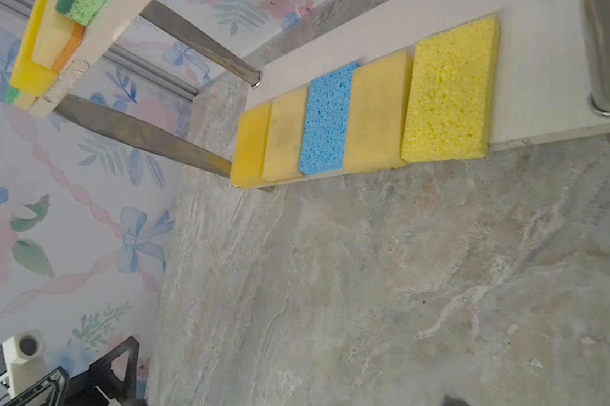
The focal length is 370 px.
In Hebrew reading order, which of the scourer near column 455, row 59 or the blue sponge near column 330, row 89 would be read last?
Answer: the blue sponge
If the blue sponge tows the scourer behind it, which way is the pair heading in the image, right or left?
Answer: left
